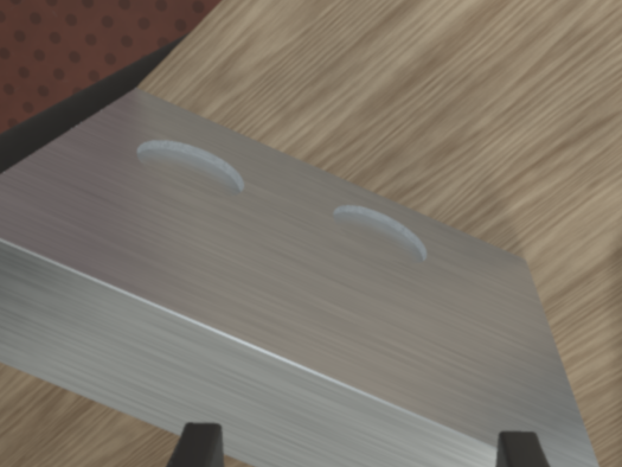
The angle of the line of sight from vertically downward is 25°.
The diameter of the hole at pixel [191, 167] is 4.7 cm.
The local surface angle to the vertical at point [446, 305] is 0°.
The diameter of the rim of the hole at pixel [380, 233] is 4.6 cm.
